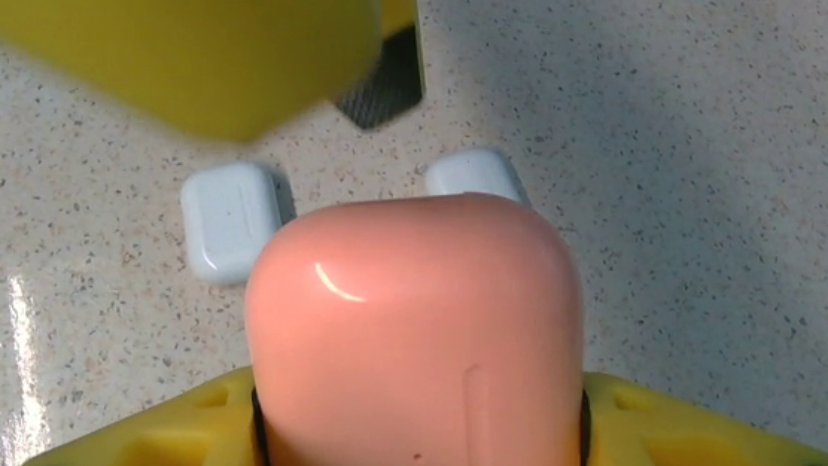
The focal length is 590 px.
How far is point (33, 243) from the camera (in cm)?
27.3
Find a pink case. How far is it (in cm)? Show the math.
Position in the image: (414, 325)
Edge pixels: (253, 367), (580, 367)
Span in the image = 580 − 253 = 327 px
Actual span ≈ 4.0 cm
Depth = focal length × actual span ÷ span in the image = 590 × 4.0 ÷ 327 = 7.2 cm
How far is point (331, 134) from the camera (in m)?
0.32
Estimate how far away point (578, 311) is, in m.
0.07
